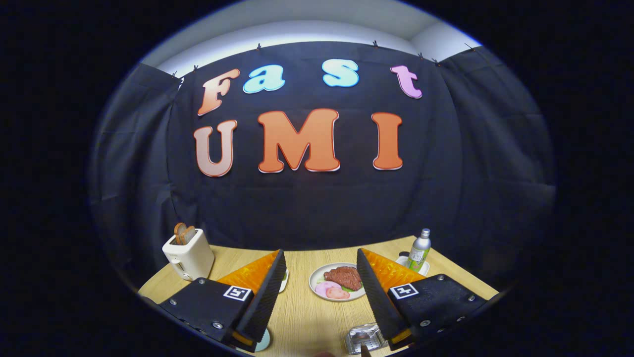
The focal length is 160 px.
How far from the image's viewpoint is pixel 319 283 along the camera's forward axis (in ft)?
1.422

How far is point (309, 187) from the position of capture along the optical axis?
0.723 meters

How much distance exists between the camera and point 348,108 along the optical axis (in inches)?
25.96

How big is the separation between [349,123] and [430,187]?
1.902 ft

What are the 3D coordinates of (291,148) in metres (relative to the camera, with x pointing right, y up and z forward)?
(-0.129, 0.181, 0.689)

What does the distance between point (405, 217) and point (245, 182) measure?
86.0 centimetres

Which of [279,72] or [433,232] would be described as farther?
[433,232]

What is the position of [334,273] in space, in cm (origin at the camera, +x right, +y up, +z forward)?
(4.3, -34.5, 47.3)

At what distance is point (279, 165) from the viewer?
70.3 centimetres

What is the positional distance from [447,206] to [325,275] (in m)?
0.818

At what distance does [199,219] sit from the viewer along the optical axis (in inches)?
30.79

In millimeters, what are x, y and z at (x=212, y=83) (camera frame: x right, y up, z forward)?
(-660, 706, 612)

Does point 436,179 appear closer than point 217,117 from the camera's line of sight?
No

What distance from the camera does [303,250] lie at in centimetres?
78.7

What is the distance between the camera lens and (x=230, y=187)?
725 mm

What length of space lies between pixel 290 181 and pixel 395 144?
1.753 feet

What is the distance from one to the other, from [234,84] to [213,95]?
15.0 centimetres

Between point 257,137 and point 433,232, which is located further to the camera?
point 433,232

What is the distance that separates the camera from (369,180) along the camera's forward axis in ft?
2.380

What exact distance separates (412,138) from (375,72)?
17.72 inches

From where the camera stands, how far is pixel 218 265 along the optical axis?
0.513 m
